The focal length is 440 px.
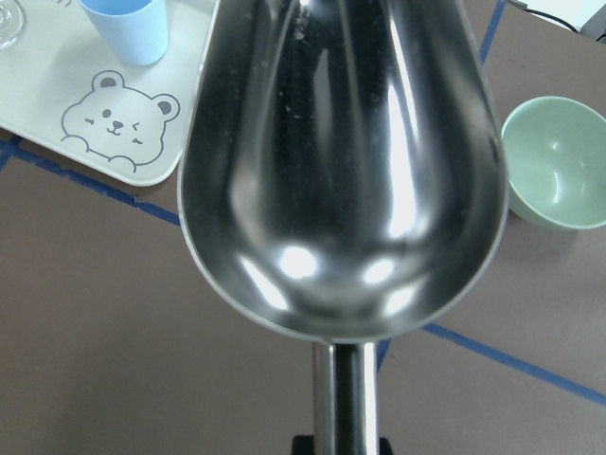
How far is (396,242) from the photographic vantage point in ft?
0.496

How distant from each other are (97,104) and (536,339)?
48.5cm

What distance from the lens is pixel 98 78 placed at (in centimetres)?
44.2

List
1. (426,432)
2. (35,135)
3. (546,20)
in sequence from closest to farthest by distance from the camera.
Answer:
(426,432), (35,135), (546,20)

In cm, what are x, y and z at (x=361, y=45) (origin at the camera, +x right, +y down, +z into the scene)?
(2.1, -6.6, 15.9)

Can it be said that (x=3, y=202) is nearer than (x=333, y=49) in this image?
No

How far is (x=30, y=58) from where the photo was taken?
43.9cm

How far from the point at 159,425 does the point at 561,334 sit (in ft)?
1.241

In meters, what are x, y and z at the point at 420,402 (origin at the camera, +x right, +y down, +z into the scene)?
(0.104, 0.157, 0.391)

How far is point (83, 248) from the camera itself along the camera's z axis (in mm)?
395

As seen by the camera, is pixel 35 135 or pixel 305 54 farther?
pixel 35 135

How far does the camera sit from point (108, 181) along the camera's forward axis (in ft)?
1.359

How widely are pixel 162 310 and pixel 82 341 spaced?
0.070 meters

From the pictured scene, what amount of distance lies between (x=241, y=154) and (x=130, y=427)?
30.6cm

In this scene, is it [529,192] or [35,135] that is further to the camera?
[529,192]

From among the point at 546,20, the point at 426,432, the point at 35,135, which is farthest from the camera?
the point at 546,20

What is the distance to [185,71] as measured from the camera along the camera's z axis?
1.488 ft

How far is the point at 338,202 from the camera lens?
15.4cm

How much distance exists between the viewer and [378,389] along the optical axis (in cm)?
39.0

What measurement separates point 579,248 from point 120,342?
45.3cm

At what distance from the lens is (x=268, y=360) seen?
386 millimetres

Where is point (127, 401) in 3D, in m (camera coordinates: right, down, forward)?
(-0.148, 0.146, 0.365)

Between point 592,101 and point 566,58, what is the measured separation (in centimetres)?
6.1
